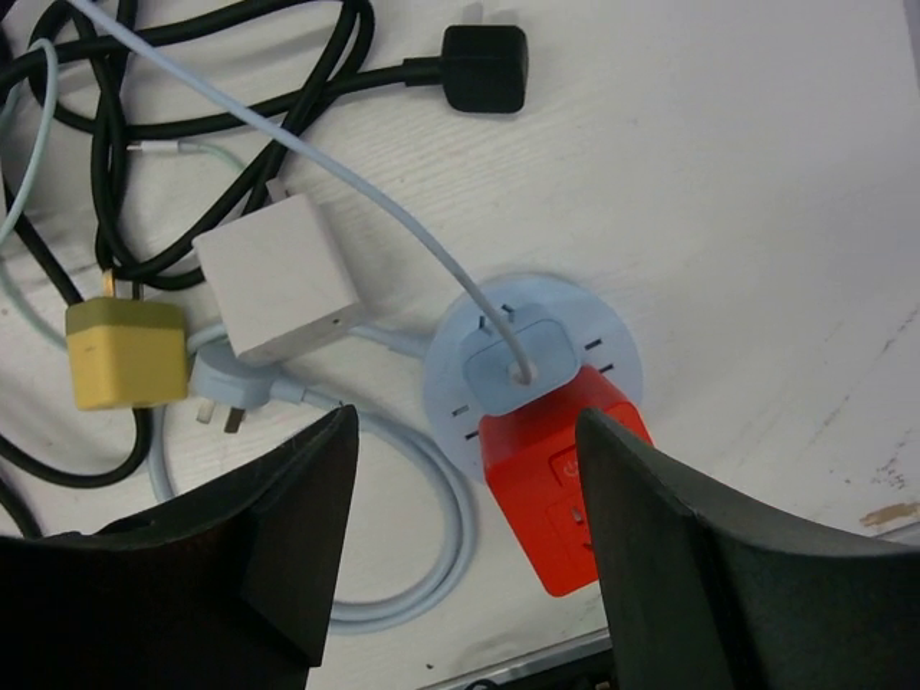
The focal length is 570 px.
From the camera's view, is my hand to the left of the yellow plug? Answer in JSON.
Answer: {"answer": false}
Looking at this image, would you say the white adapter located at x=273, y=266 sits more than 10 inches from the gripper's fingertips in a direct line? Answer in JSON.
Answer: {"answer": false}
Does moving the gripper forward 4 inches result in the fingertips passing the yellow plug? Answer in JSON.
Answer: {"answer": true}
